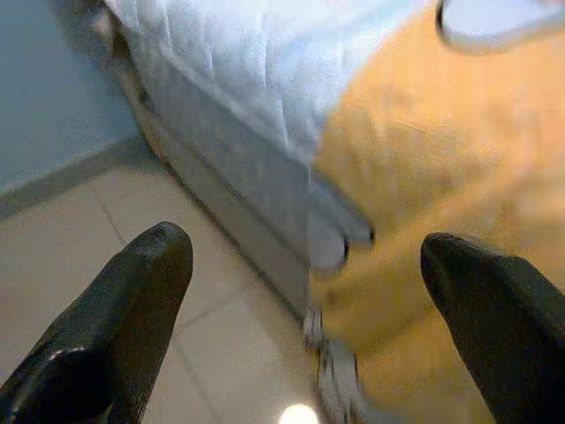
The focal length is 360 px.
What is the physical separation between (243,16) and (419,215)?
1.256 ft

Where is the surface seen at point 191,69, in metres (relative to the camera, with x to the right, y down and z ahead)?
(-0.146, -0.229, 0.573)

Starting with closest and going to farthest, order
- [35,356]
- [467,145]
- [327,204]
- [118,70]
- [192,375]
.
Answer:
1. [35,356]
2. [467,145]
3. [327,204]
4. [192,375]
5. [118,70]

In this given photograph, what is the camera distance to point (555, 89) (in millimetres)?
237

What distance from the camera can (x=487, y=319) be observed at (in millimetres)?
75

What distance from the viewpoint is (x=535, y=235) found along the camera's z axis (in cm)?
18.7

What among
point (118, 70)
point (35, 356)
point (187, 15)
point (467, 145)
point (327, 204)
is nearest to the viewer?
point (35, 356)

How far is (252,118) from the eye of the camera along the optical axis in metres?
0.444

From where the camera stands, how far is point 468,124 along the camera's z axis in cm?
23.9

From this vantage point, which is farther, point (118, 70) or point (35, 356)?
point (118, 70)

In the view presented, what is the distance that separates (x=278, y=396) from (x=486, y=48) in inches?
26.38

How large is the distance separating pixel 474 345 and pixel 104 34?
3.401 ft

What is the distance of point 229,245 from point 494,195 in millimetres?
835

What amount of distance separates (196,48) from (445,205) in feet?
1.467

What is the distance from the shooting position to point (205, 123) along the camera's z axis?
2.030 ft

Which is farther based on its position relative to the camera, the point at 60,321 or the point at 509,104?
the point at 509,104

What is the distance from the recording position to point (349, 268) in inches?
13.89

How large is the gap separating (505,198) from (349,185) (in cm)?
12.8

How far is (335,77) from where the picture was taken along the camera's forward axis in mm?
330

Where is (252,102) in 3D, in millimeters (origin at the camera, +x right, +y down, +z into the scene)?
(-35, -132, 429)

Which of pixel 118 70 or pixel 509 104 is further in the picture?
pixel 118 70

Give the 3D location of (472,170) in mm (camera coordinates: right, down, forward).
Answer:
(121, -26, 227)

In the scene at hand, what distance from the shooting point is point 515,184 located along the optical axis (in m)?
0.203
